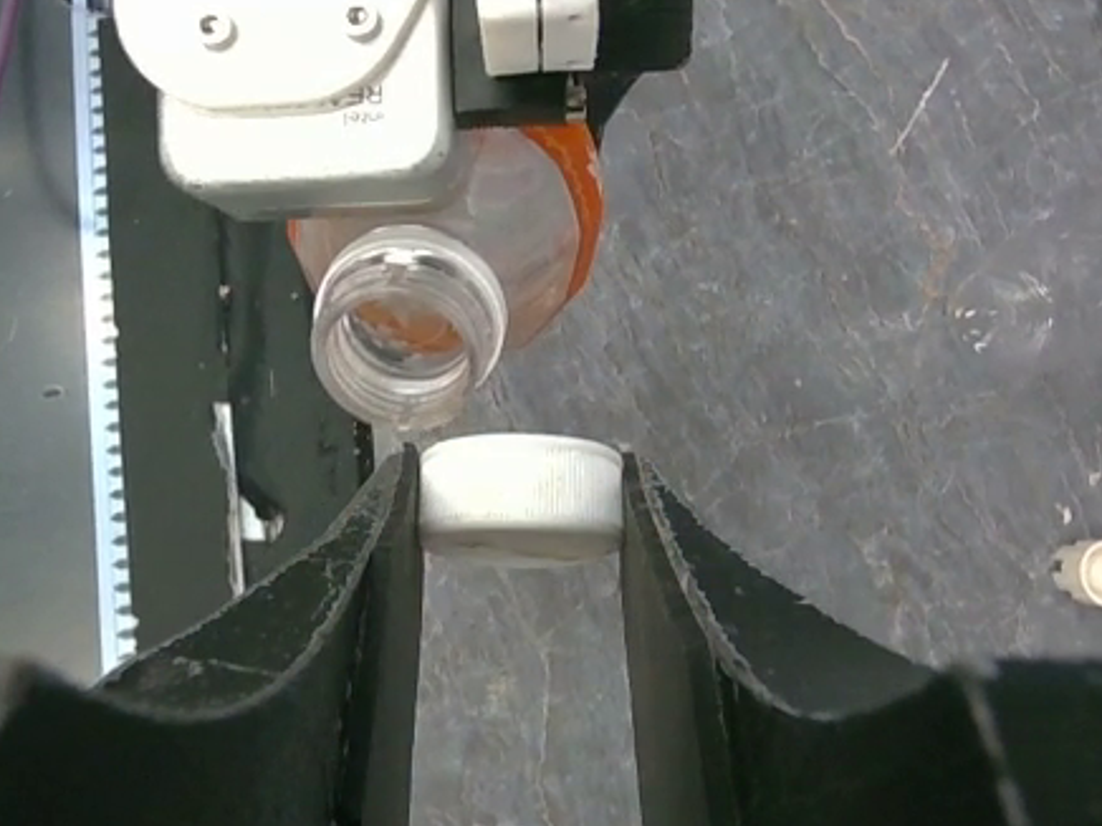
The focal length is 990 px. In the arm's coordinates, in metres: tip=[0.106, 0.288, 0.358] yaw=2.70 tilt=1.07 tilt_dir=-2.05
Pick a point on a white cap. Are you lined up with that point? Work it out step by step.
White cap: pixel (506, 498)
Where the gripper would land if it went straight down: (525, 480)
Error right in the image ≈ -0.004 m
Error up in the image ≈ -0.004 m
Image right, in the arm's axes = (cos(yaw), sin(yaw)) = (cos(2.70), sin(2.70)) = (-0.904, 0.427)
Image up, in the arm's axes = (-sin(yaw), cos(yaw)) = (-0.427, -0.904)
Move = error right × image right + error up × image up = -0.004 × (-0.904, 0.427) + (-0.004) × (-0.427, -0.904) = (0.005, 0.002) m
Target = tip + move = (0.106, 0.288) + (0.005, 0.002) = (0.111, 0.290) m
Distance to move = √(0.005² + 0.002²) = 0.005 m
Lined up (within 0.02 m)? 0.005 < 0.02, so yes
